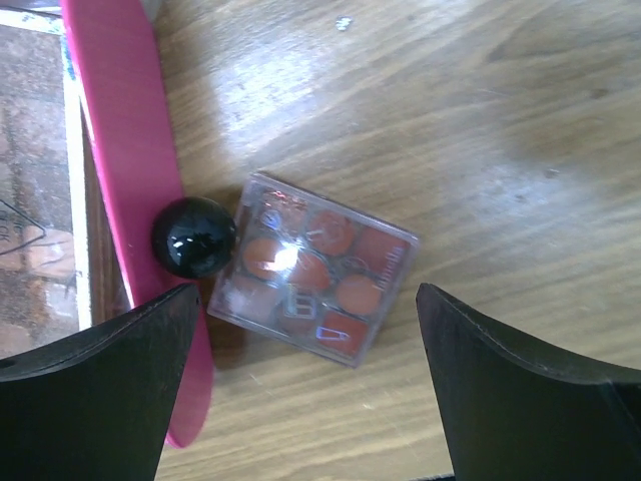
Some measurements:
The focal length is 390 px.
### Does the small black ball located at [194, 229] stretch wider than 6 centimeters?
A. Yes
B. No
B

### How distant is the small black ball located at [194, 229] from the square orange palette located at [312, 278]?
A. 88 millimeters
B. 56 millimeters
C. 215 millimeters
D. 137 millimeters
B

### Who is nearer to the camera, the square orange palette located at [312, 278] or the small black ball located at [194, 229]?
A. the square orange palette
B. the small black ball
B

